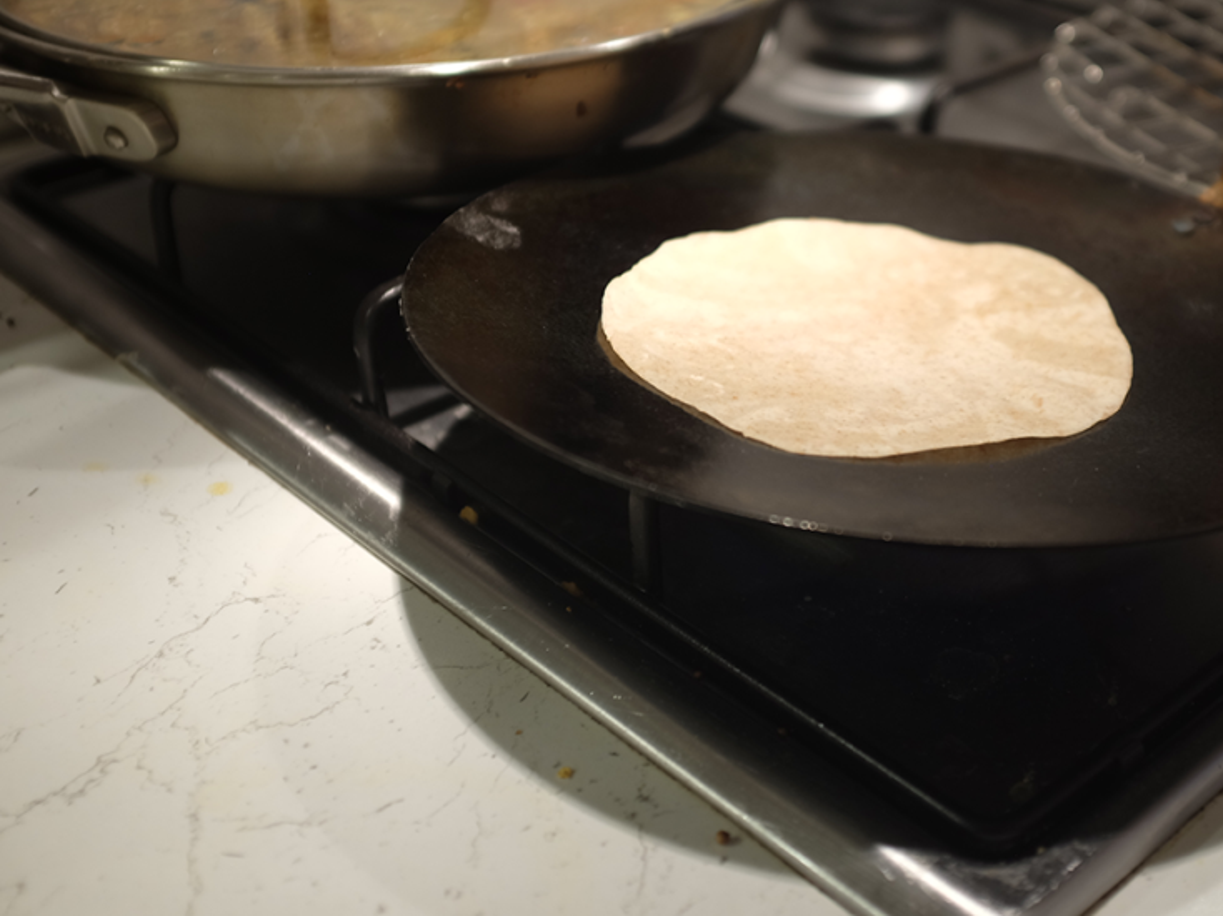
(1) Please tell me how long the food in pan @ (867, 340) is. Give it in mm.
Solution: 142 mm
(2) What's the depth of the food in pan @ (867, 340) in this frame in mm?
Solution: 542 mm
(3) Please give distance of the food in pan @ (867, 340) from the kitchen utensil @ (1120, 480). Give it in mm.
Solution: 92 mm
